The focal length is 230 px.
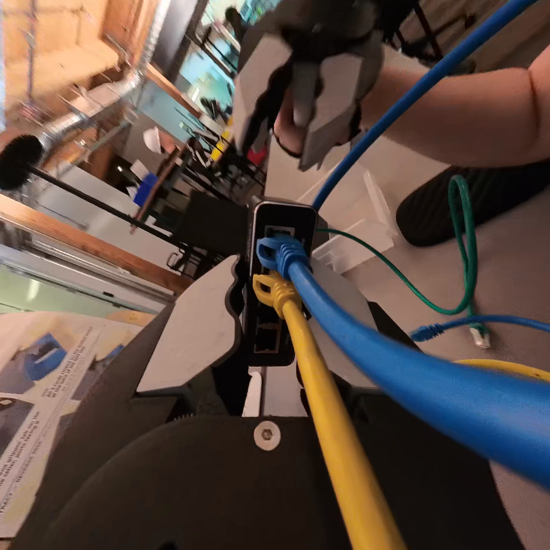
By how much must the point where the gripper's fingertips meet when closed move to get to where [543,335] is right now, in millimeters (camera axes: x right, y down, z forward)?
(272, 70, 90)

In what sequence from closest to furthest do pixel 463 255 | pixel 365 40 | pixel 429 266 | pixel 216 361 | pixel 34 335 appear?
pixel 216 361, pixel 365 40, pixel 463 255, pixel 429 266, pixel 34 335

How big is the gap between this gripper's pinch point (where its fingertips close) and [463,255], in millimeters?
309

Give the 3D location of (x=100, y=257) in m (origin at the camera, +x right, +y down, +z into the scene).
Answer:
(-2.013, -0.204, 2.669)

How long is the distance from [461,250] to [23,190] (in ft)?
14.43

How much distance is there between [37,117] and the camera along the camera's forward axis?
11.082 feet

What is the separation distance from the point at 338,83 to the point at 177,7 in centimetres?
704.3

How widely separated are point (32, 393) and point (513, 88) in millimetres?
740

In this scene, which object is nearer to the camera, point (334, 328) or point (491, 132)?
point (334, 328)

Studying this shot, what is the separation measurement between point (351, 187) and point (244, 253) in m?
0.67

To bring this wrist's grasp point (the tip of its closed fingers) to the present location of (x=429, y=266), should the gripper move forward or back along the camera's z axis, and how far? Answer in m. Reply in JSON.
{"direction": "forward", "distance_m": 0.211}

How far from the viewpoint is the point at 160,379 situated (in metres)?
0.07

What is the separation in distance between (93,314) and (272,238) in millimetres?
4972

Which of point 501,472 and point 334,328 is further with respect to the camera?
point 501,472

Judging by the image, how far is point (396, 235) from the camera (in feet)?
1.41

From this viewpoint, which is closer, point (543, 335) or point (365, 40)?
point (365, 40)

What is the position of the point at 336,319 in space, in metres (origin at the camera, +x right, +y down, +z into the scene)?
(0.016, 0.011, 0.059)

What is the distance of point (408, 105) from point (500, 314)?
27.9 cm

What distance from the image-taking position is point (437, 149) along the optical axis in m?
0.29

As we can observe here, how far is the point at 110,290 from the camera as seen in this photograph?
3.70 metres

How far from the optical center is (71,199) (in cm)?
457.7

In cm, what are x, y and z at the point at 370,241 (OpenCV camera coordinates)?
(17.1, -5.9, 41.2)

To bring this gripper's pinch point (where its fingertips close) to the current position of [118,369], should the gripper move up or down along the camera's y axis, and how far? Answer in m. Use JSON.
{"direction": "down", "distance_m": 0.037}

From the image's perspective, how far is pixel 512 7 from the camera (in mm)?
90

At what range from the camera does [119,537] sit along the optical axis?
38mm

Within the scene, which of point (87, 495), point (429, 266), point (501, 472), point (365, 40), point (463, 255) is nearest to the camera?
point (87, 495)

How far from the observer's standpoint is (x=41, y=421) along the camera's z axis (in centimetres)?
33.6
